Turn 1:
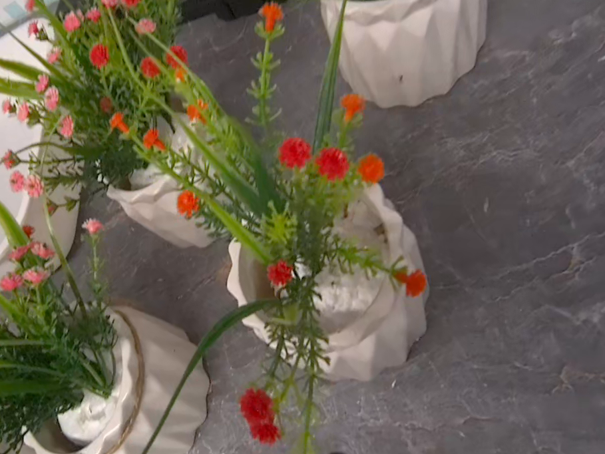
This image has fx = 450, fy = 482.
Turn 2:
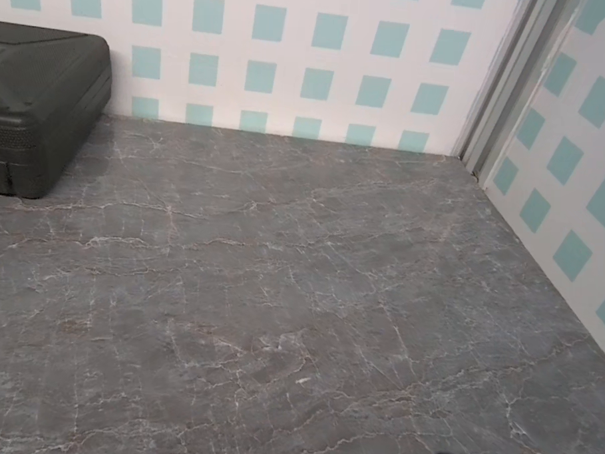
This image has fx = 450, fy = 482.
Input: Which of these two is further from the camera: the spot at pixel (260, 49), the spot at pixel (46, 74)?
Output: spot at pixel (260, 49)
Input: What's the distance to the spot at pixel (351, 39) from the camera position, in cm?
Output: 47.1
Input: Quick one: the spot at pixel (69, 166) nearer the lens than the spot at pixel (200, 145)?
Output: Yes
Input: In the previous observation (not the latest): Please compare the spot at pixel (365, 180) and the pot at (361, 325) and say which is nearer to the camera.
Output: spot at pixel (365, 180)
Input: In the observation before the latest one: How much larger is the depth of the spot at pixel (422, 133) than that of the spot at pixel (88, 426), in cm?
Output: 8.5
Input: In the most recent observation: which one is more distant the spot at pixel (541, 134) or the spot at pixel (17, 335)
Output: spot at pixel (541, 134)
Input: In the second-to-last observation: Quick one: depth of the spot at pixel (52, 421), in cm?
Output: 23.8
